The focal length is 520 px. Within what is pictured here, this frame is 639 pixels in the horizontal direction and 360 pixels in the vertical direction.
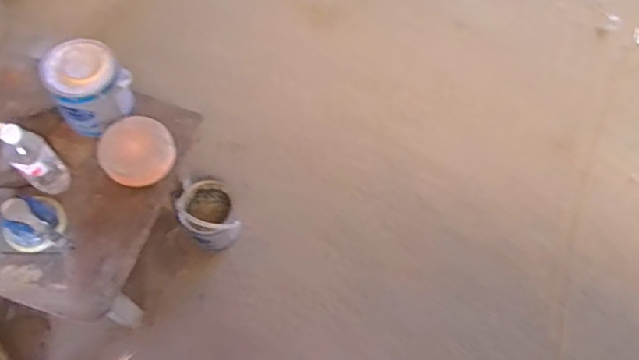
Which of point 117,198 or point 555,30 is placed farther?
point 555,30

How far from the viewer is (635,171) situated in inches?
68.35

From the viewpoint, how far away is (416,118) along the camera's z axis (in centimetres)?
180.4

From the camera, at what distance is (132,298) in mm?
1465

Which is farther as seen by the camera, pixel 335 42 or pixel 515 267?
pixel 335 42

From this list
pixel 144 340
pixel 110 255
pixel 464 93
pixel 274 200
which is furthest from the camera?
pixel 464 93

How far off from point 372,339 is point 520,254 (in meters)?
0.525

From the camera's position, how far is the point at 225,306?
1.509m

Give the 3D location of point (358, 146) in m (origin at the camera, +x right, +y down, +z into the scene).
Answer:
(0.130, -0.112, 1.728)

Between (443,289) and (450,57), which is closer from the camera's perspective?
(443,289)

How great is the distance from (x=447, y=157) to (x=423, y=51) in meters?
0.433

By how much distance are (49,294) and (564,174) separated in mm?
1523

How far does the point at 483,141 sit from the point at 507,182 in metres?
0.162

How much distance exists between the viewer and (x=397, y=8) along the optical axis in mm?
2005

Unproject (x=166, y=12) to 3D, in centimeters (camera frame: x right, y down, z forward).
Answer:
(-56.0, -61.2, 191.8)

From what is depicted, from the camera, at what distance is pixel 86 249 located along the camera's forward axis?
1.118 m

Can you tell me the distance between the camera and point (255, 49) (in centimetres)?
191.5

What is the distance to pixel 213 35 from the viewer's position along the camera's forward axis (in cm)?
193.2

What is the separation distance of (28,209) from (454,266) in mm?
1140

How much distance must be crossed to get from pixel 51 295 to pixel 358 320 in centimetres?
81.3

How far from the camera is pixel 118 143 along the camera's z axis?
3.668 feet

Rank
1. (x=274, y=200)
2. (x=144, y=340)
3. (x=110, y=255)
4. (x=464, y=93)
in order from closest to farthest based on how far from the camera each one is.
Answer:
(x=110, y=255), (x=144, y=340), (x=274, y=200), (x=464, y=93)

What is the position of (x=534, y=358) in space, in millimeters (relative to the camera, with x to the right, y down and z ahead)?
(599, 495, 1458)
